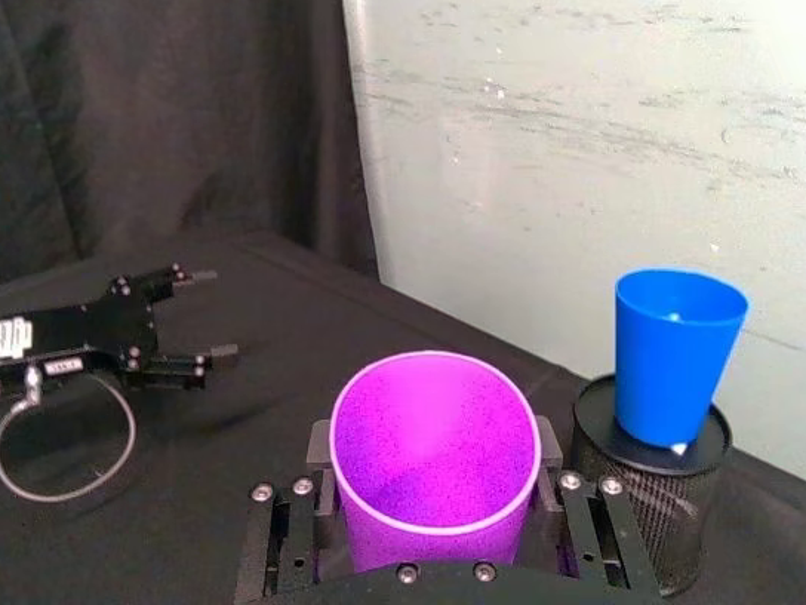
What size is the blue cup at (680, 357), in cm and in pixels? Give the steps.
Physical size ≈ 9.3 cm
Endpoints: (678, 444), (682, 272)
Size in the image = √((682 − 678)² + (444 − 272)²) = 172 px
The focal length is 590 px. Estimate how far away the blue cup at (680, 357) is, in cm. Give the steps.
Distance = focal length × physical size / size in the image = 590 × 9.3 / 172 = 31.9 cm
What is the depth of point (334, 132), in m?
1.016
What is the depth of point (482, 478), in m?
0.166
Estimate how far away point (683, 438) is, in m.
0.308
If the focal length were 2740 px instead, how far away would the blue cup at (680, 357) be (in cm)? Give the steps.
Distance = focal length × physical size / size in the image = 2740 × 9.3 / 172 = 148.2 cm
